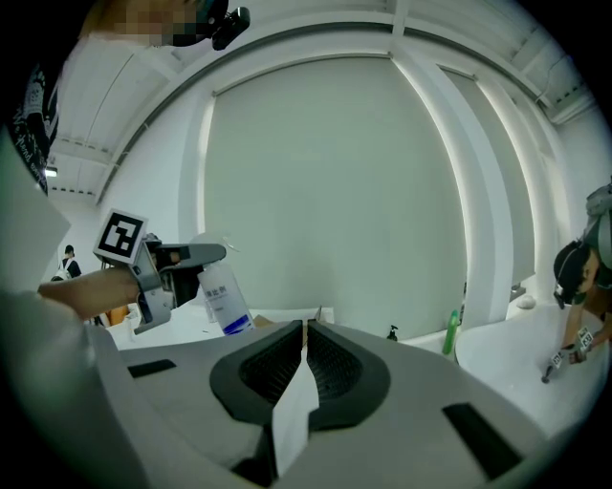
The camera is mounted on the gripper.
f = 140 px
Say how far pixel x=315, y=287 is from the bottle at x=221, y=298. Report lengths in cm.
It's about 54.3 cm.
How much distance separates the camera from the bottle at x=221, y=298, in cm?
The depth is 20.6 cm.
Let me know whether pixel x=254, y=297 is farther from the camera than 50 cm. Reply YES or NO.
YES
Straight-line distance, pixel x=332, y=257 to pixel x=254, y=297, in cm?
Approximately 48.5 cm.
